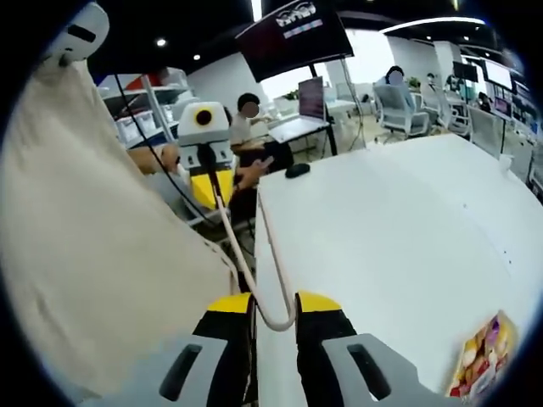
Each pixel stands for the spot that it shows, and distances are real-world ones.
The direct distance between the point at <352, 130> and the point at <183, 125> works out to 3546 mm.
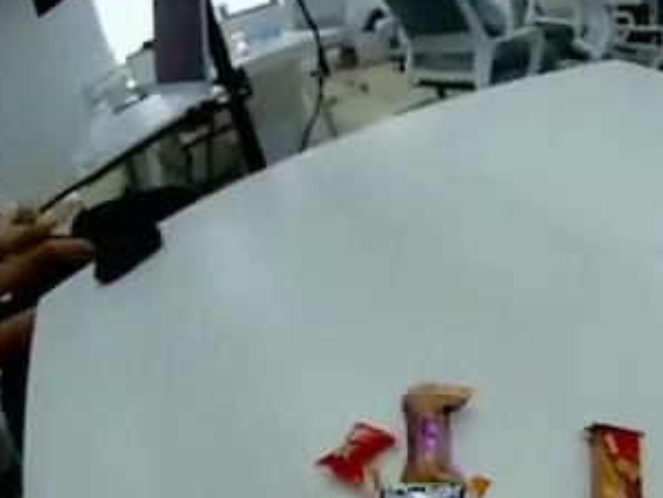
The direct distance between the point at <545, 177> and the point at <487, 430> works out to 320 mm.
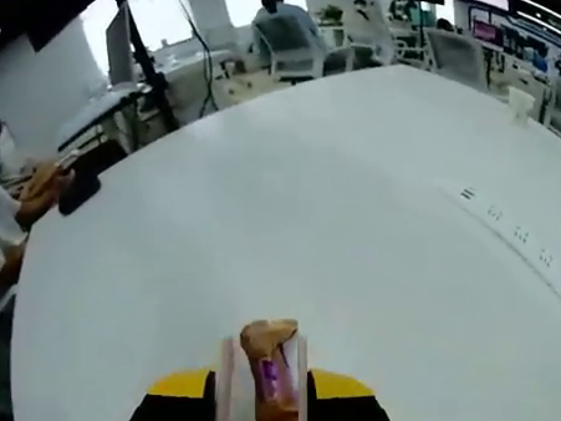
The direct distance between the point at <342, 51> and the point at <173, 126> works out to 1418 mm.
